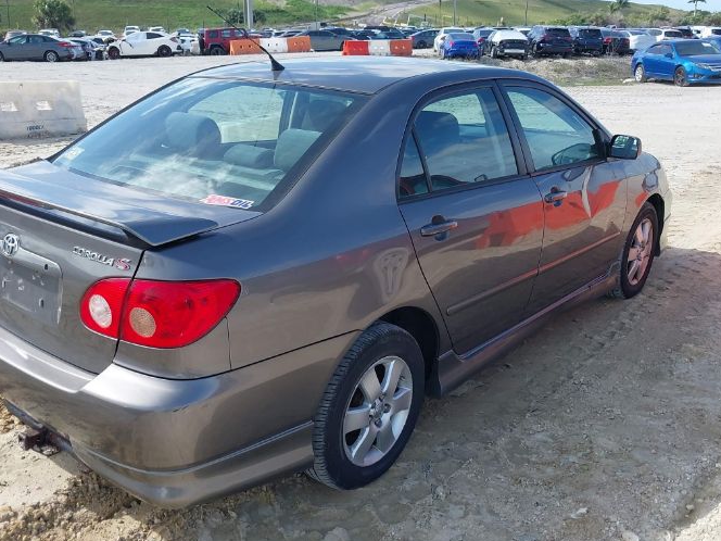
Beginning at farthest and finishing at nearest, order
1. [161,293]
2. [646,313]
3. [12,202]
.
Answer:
[646,313], [12,202], [161,293]

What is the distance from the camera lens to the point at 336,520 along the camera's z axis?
2977 millimetres

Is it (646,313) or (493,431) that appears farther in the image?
(646,313)

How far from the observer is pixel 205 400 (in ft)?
7.82

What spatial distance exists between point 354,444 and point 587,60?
33516 millimetres

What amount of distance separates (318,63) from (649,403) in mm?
2501

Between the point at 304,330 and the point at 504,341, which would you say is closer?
the point at 304,330

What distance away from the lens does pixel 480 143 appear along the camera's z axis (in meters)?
3.74

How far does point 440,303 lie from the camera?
10.9 ft

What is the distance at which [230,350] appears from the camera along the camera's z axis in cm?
244

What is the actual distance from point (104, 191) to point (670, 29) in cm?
4770

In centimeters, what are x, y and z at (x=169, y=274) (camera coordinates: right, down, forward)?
(-61, 1, 234)

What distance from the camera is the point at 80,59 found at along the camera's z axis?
3917 centimetres

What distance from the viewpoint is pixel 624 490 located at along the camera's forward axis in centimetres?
321

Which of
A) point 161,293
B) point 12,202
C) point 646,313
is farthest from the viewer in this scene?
point 646,313

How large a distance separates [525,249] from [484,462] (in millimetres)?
1130

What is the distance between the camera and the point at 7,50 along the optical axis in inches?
1456

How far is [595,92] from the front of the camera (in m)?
22.1

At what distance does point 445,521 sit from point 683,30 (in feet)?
157

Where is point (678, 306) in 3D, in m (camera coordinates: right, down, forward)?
(2.24, 0.26, 5.30)

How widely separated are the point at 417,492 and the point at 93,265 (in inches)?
65.1

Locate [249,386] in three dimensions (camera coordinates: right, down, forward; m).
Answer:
(-0.38, 0.39, 2.50)
